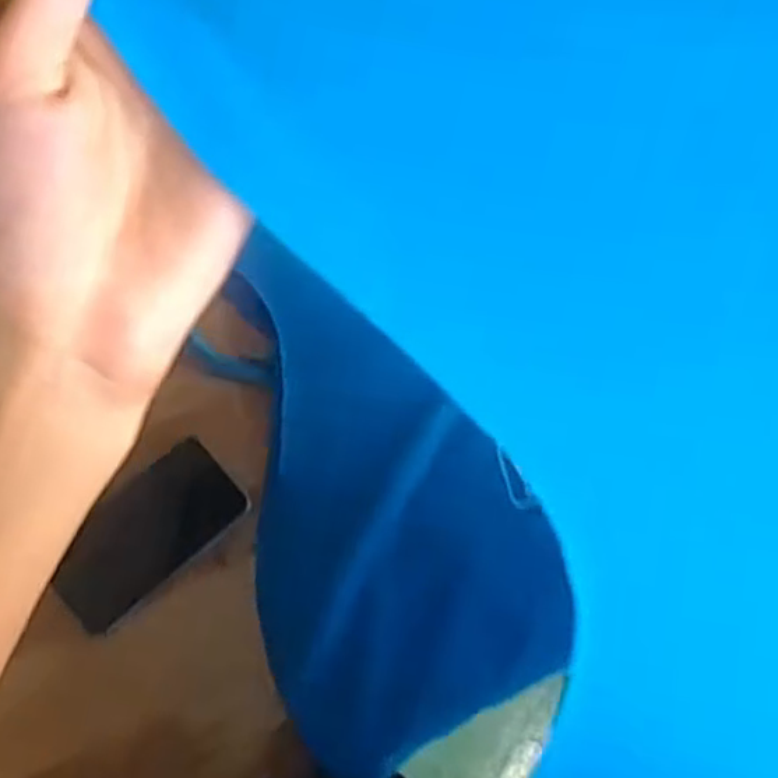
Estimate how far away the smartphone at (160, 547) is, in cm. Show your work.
Edge pixels: (60, 600), (220, 466)
True size across the line of sight ≈ 14.6 cm
Size in pixels = sqrt((220 - 60)^2 + (600 - 466)^2) = 209 px
Focal length ≈ 910 px
Depth = focal length * true size / size in pixels = 910 * 14.6 / 209 = 63.6 cm
